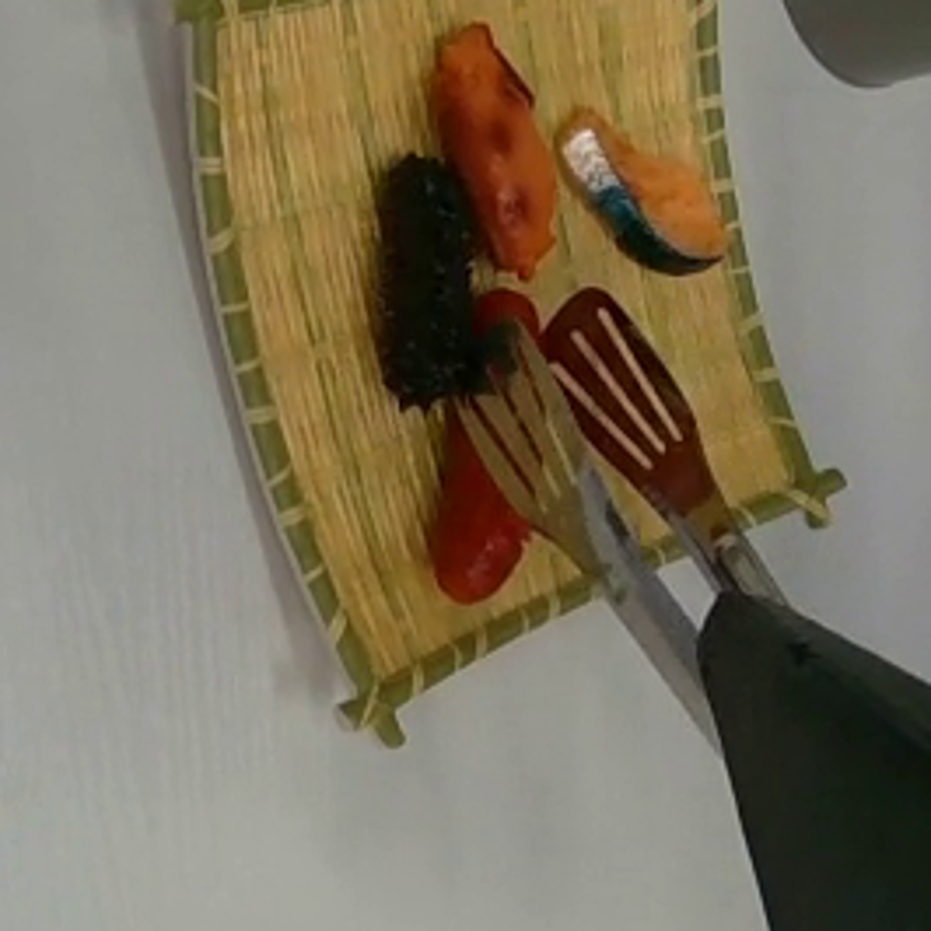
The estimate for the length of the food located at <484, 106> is 7.4 cm.
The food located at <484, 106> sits 40.5 cm from the camera.
